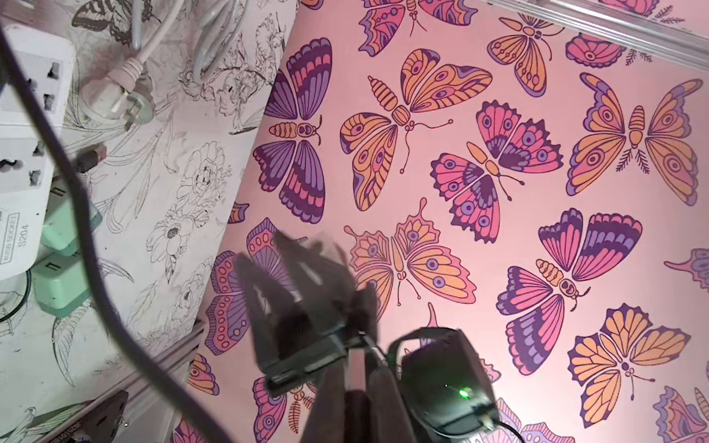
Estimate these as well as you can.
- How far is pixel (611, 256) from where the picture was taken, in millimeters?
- 639 millimeters
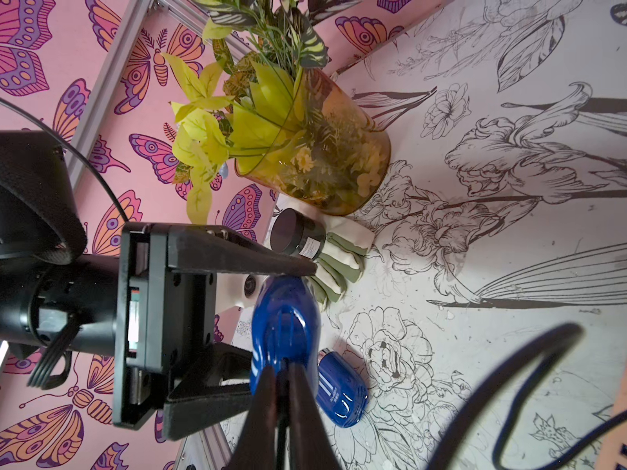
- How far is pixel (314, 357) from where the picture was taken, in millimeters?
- 108 millimeters
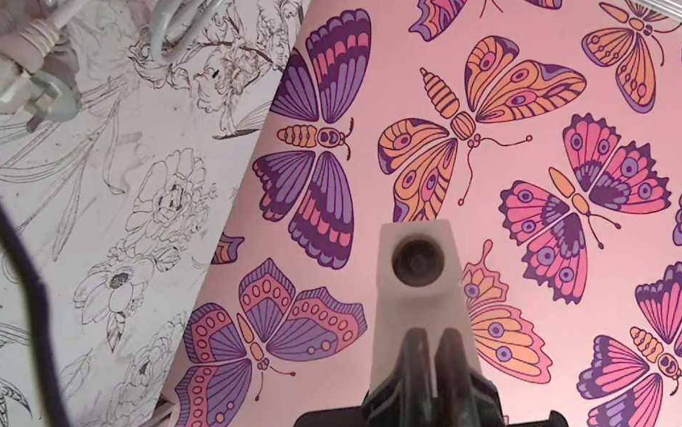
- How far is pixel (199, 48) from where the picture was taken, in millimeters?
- 478 millimeters
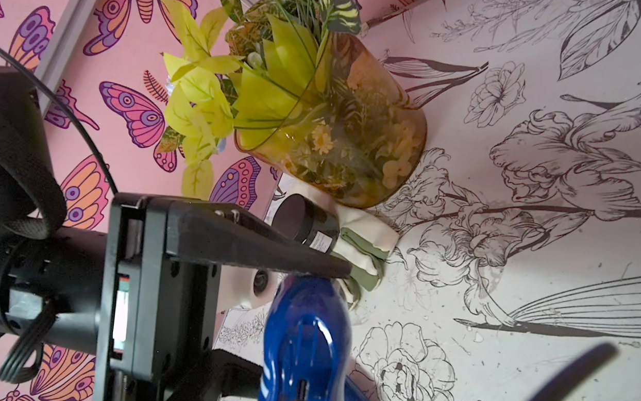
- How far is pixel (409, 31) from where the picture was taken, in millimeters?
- 530 millimeters
